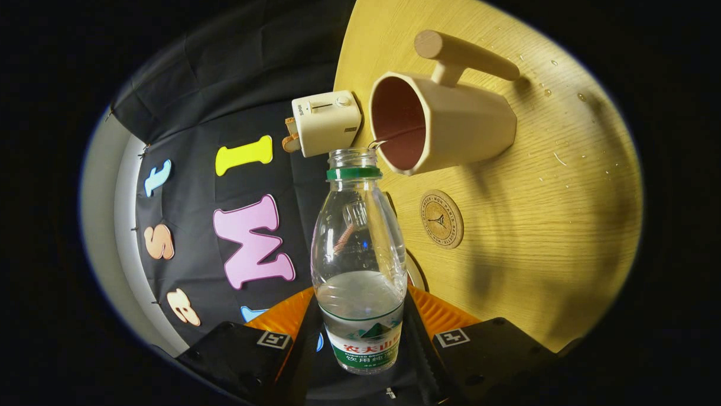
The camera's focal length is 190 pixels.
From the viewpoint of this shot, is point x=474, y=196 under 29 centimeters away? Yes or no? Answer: yes
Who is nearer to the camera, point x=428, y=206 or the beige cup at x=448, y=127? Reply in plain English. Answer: Going with the beige cup at x=448, y=127.
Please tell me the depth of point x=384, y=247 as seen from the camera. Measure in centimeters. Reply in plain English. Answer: The depth is 10.0 centimeters.
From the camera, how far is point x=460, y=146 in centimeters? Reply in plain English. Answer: It's roughly 10.9 centimeters from the lens.
